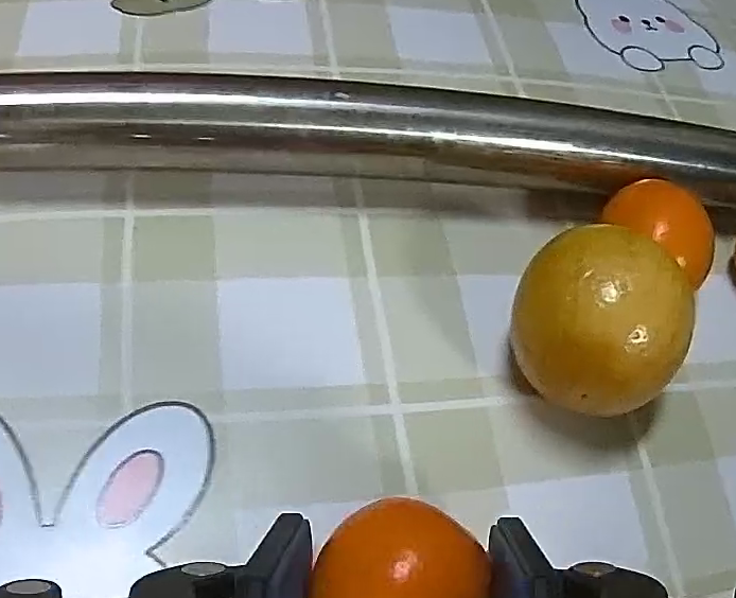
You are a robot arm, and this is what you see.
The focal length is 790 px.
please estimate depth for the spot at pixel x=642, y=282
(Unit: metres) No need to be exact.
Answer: 0.17
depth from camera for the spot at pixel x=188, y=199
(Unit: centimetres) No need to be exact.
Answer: 21
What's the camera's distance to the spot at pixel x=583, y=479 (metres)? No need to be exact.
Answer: 0.19
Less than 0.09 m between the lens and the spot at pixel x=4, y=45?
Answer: no
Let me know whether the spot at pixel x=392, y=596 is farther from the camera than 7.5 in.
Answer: no
